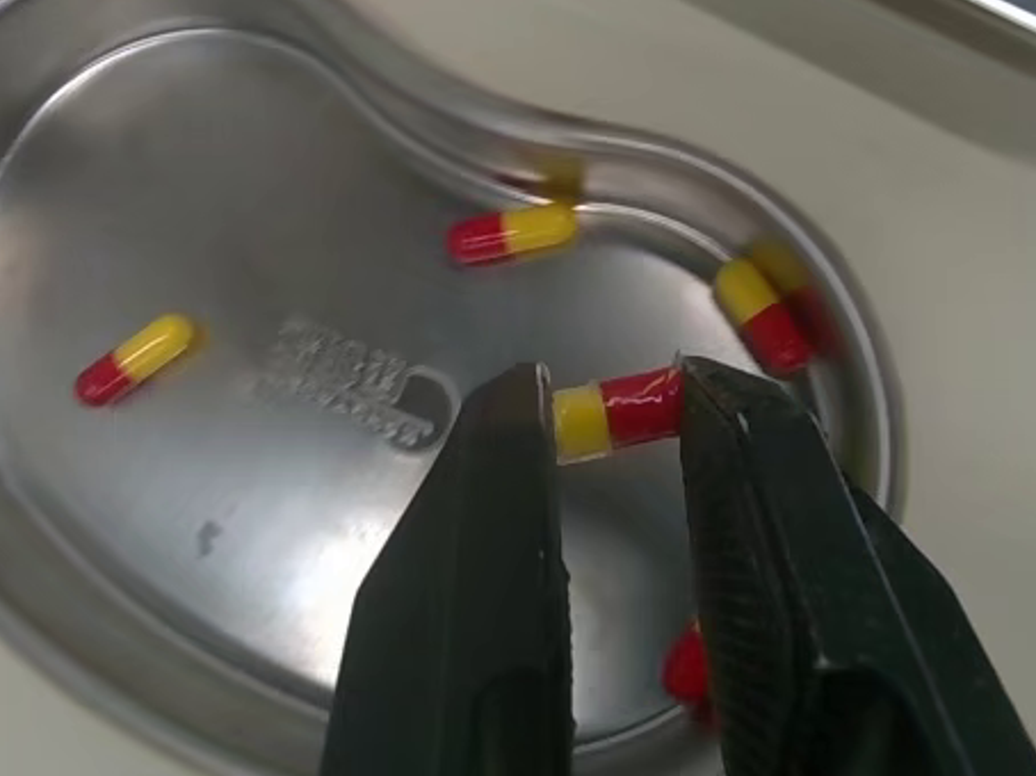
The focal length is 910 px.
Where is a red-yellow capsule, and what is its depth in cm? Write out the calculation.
Pixel: (119, 370)
Edge pixels: (79, 399), (190, 323)
Apparent size = √((190 − 79)² + (399 − 323)²) = 135 px
Real size ≈ 2.4 cm
Distance = focal length × real size / apparent size = 910 × 2.4 / 135 = 16.2 cm
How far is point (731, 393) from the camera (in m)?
0.084
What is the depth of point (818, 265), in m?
0.136
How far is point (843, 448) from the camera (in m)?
0.137
